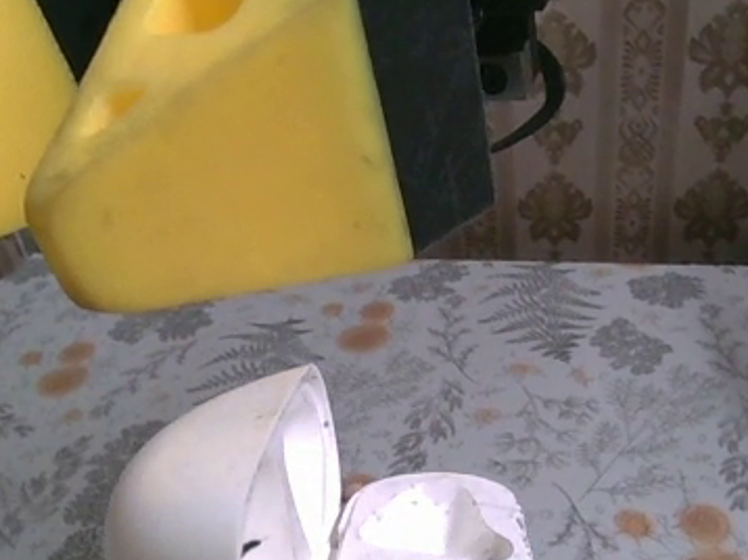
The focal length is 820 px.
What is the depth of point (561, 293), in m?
0.672
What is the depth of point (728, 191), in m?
0.708
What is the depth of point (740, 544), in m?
0.439
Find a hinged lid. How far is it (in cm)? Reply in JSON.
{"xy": [226, 504], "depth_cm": 6.3}
